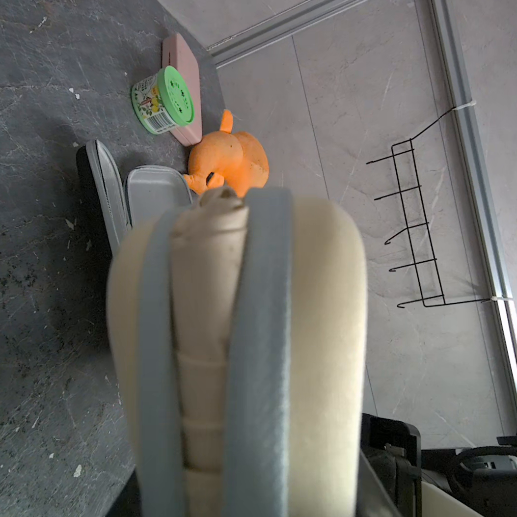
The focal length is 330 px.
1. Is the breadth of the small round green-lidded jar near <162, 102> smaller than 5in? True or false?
true
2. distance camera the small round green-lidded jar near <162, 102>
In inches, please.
about 15.7in
